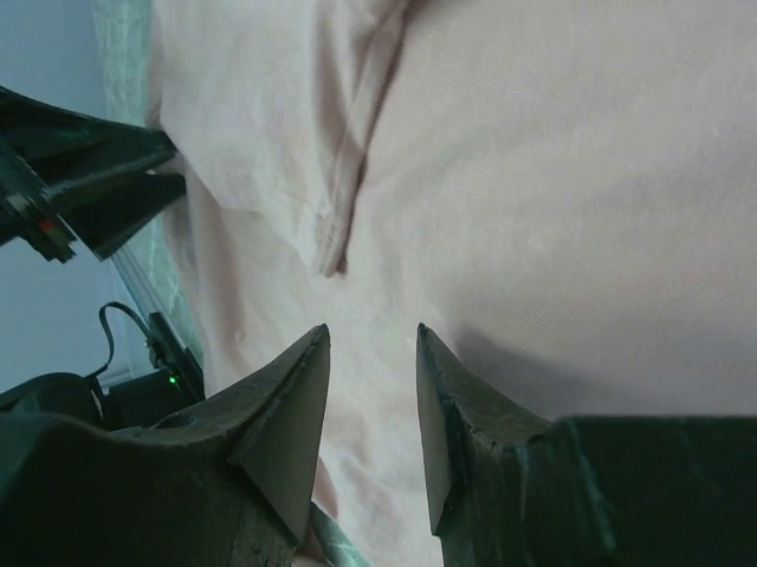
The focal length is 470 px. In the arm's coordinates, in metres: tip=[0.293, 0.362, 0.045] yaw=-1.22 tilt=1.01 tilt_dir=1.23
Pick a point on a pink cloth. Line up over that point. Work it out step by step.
Pink cloth: at (556, 209)
Going straight down, the gripper lands at: (432, 318)
Offset right in the picture: about 0.044 m
Offset up in the picture: about 0.045 m
Picture right, in the arm's axes = (cos(yaw), sin(yaw)) = (cos(-1.22), sin(-1.22)) = (0.344, -0.939)
Picture up, in the arm's axes = (-sin(yaw), cos(yaw)) = (0.939, 0.344)
Move = offset right * picture right + offset up * picture up = 0.044 * (0.344, -0.939) + 0.045 * (0.939, 0.344) = (0.057, -0.026) m
New position = tip + move = (0.293, 0.362) + (0.057, -0.026) = (0.350, 0.336) m
Distance to move = sqrt(0.057^2 + (-0.026)^2) = 0.063 m
Lined up before moving (within 0.02 m)? 0.063 >= 0.02, so no
